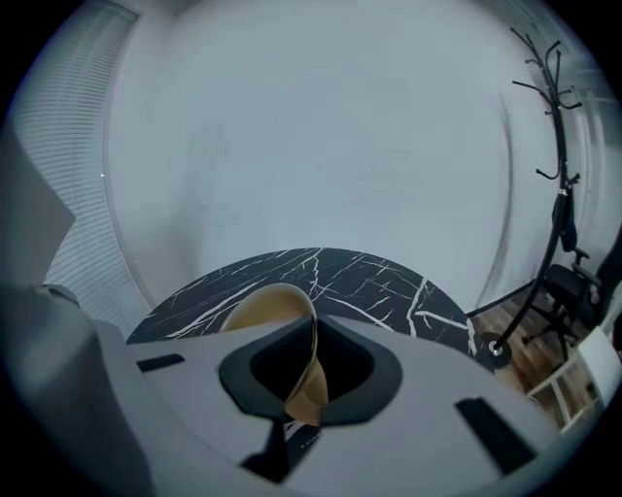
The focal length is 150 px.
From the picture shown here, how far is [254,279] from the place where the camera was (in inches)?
16.77

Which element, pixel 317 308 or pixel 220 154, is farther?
pixel 220 154

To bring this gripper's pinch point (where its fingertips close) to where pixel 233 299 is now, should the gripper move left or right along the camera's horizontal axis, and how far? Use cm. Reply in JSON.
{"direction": "left", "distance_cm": 20.2}

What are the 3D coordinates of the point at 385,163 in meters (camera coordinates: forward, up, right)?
(0.458, 0.300, 0.258)

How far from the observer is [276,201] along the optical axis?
0.545 meters

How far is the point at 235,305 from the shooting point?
319mm

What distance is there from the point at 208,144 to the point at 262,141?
0.874 ft

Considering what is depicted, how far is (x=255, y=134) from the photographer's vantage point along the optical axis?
45.8cm

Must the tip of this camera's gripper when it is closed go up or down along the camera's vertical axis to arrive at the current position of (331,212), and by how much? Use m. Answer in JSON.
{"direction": "up", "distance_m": 0.183}

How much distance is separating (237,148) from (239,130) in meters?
0.072

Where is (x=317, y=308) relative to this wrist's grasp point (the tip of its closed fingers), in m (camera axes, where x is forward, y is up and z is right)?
(0.178, -0.073, 0.014)

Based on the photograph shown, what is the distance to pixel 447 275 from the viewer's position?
1.913ft

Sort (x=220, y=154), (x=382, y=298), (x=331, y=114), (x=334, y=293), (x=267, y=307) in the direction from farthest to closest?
(x=220, y=154), (x=331, y=114), (x=334, y=293), (x=382, y=298), (x=267, y=307)

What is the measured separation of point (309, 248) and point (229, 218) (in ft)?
1.226

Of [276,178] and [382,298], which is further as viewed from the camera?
[276,178]

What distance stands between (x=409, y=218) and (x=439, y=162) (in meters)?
0.267

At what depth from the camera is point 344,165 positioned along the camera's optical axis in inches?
18.78

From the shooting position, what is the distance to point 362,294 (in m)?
0.301

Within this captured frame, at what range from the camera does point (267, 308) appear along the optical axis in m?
0.147

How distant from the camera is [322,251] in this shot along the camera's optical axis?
1.774 feet

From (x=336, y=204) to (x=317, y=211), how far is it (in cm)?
7.7

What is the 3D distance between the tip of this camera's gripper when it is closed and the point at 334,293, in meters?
0.225

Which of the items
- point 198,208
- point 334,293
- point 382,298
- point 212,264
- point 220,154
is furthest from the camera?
point 212,264

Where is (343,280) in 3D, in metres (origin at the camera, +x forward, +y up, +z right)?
(0.360, -0.085, 0.075)

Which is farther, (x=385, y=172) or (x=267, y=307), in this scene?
(x=385, y=172)

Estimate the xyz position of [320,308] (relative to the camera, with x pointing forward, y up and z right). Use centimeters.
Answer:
(28.4, -12.6, 1.3)

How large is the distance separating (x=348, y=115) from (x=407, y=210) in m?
0.418
